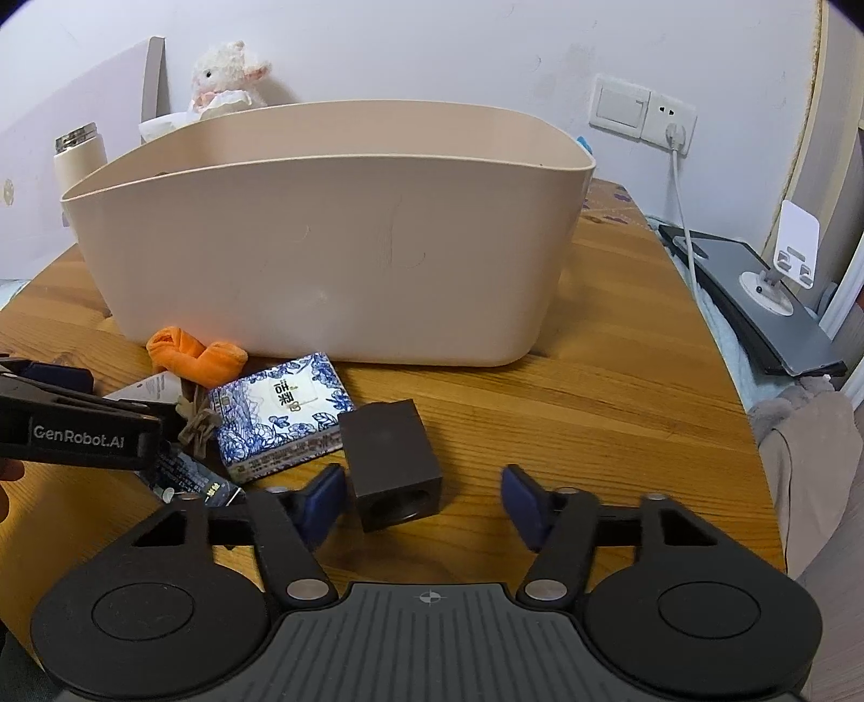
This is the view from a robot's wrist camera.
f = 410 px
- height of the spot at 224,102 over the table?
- 115 millimeters.
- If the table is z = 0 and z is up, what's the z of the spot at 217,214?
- 100 millimeters.
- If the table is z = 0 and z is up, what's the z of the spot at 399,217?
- 95 millimeters.
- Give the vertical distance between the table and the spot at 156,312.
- 42 millimeters.
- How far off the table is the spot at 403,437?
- 32 millimeters.
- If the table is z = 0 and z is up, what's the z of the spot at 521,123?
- 112 millimeters.
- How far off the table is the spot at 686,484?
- 0 millimeters.
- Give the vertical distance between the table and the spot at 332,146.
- 80 millimeters.
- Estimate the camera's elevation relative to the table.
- 158 millimeters.
